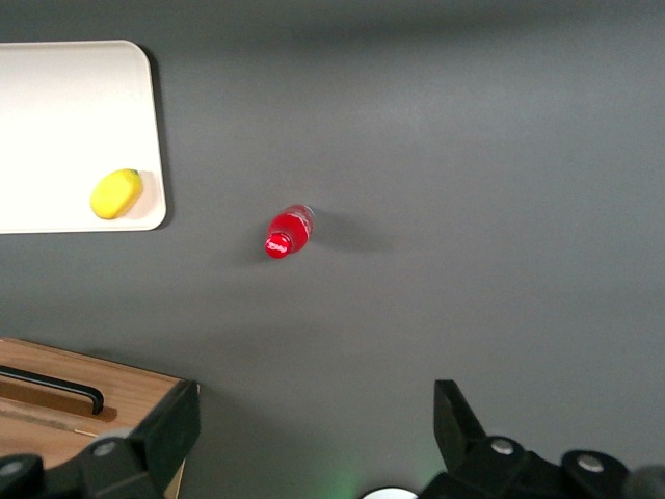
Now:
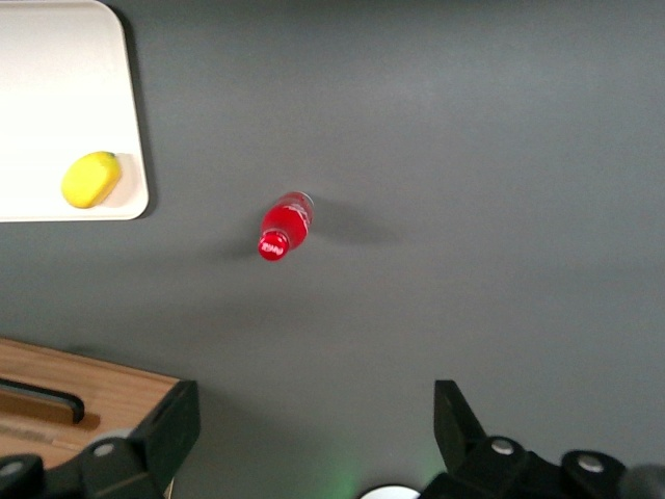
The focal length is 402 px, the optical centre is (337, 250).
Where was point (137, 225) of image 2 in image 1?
[155, 234]
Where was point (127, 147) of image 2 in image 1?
[148, 165]
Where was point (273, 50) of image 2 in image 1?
[279, 80]
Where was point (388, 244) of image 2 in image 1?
[382, 252]
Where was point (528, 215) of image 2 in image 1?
[510, 225]
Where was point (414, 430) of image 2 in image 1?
[410, 432]
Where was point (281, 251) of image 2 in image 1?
[284, 249]
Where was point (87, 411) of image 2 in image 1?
[105, 405]
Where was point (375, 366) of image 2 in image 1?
[372, 368]
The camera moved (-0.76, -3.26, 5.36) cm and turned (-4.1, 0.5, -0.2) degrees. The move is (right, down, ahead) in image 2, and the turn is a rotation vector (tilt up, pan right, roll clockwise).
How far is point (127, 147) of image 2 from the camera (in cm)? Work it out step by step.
In image 1: (148, 165)
Lens distortion: small
With the camera's turn undone = (148, 165) rotated by (4.1, -0.5, 0.2) degrees = (141, 133)
Disparity in x = 141 - 127 = 14 px
Pixels from centre = 141 - 337 = -196 px
Depth = (focal length * move right - pixels from centre * move ahead) / disparity = (402 * (-0.76) - (-196) * 5.36) / 14 = (-305.52 - (-1050.56)) / 14 = 745.04 / 14 = 53.2 cm
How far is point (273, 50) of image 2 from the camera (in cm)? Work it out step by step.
In image 1: (279, 80)
Lens distortion: small
With the camera's turn undone = (279, 80) rotated by (4.1, -0.5, 0.2) degrees = (274, 44)
Disparity in y = 44 - 50 = -6 px, too small to triangulate
Depth by eye ~ 49.6 cm
